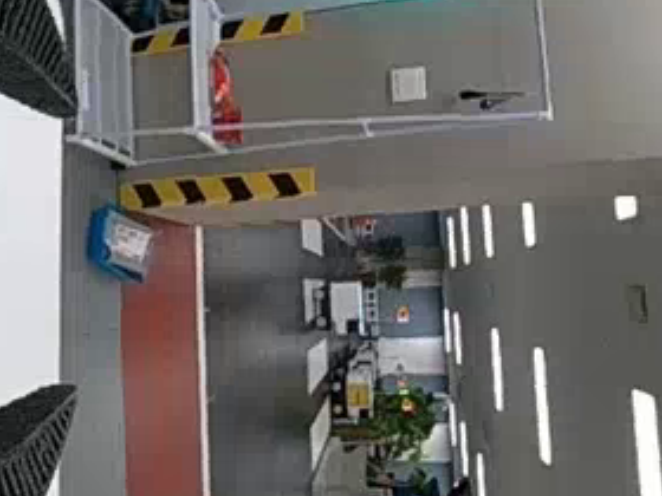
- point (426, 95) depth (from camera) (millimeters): 1880
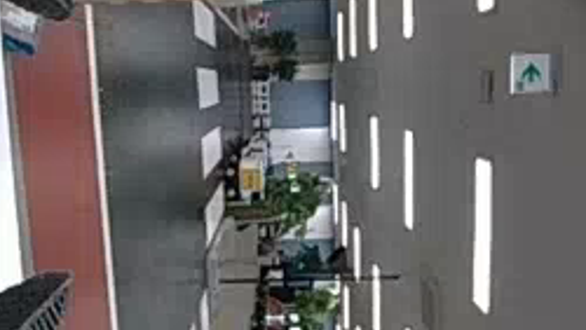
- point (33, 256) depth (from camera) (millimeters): 2187
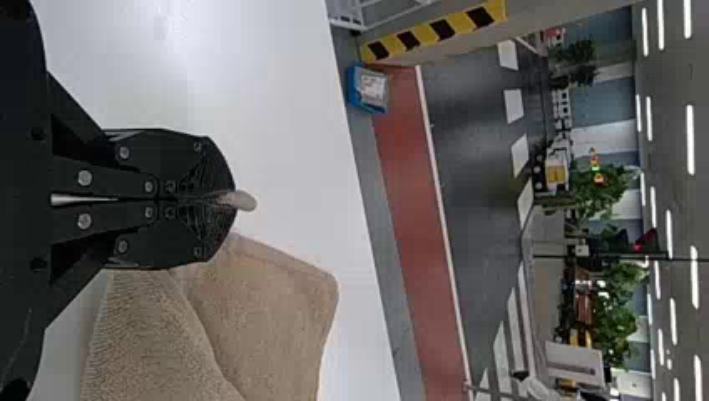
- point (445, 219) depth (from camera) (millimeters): 3195
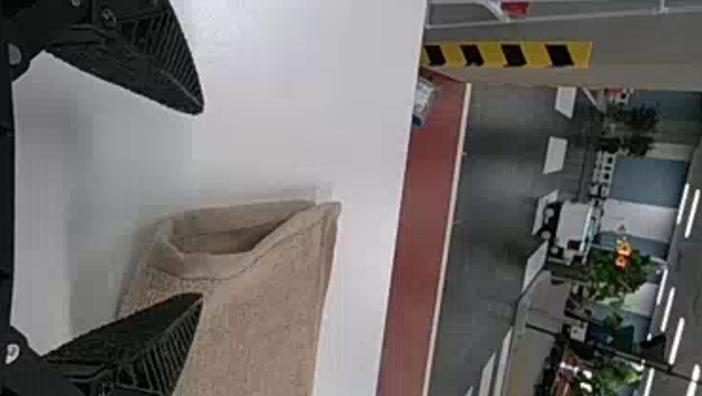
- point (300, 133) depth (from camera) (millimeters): 320
